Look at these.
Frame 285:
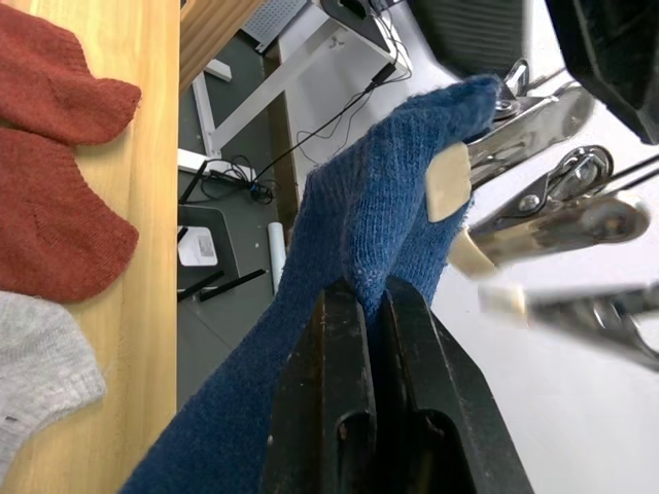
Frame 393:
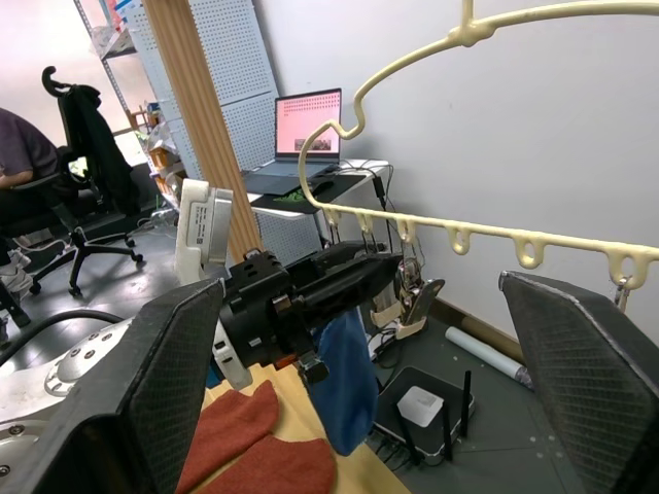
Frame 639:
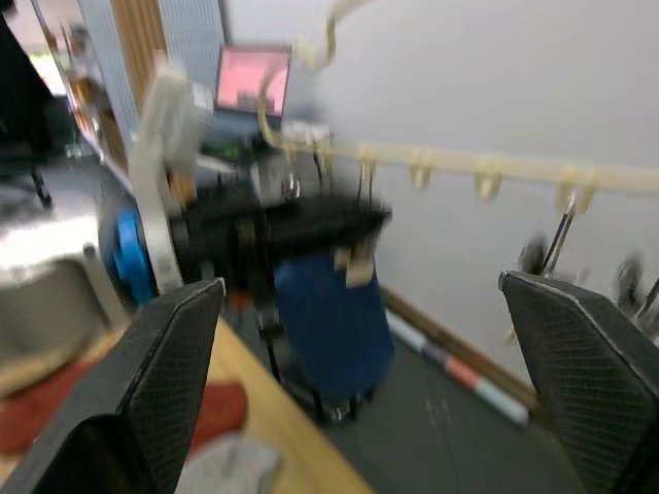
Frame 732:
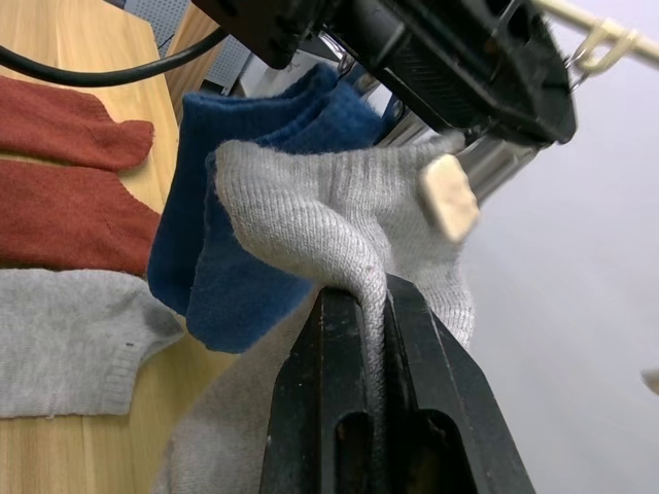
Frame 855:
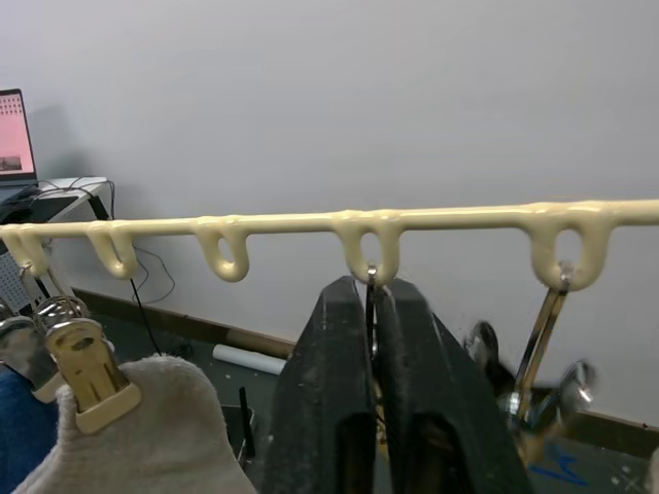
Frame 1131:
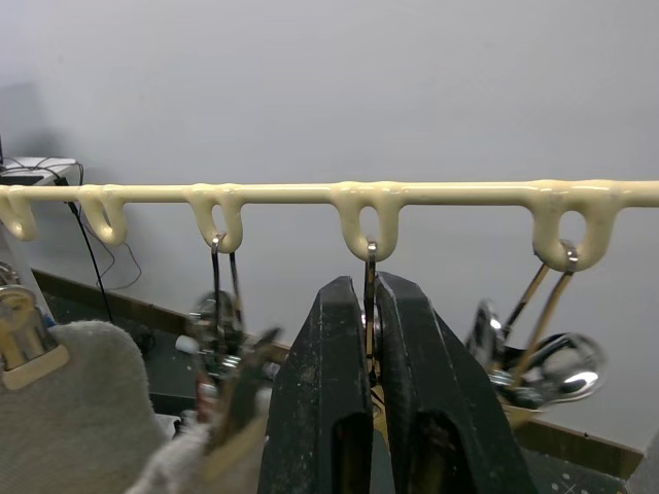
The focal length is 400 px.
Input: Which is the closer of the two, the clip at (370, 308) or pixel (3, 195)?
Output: the clip at (370, 308)
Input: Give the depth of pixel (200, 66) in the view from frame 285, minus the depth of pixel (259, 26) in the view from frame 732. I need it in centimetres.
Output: 31.0 centimetres
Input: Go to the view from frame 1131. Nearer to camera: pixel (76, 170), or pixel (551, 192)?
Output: pixel (551, 192)
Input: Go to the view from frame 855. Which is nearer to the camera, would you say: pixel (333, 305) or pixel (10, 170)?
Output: pixel (333, 305)
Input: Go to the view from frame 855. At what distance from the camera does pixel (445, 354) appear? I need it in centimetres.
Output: 6.9 centimetres
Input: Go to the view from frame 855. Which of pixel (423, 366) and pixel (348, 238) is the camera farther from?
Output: pixel (348, 238)
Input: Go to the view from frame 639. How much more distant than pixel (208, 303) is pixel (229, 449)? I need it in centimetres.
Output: 24.7 centimetres
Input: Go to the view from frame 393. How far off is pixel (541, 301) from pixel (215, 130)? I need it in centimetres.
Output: 45.7 centimetres
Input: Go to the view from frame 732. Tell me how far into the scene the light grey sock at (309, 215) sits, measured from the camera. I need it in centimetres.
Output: 9.0 centimetres
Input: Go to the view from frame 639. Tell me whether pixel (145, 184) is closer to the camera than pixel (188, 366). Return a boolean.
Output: false
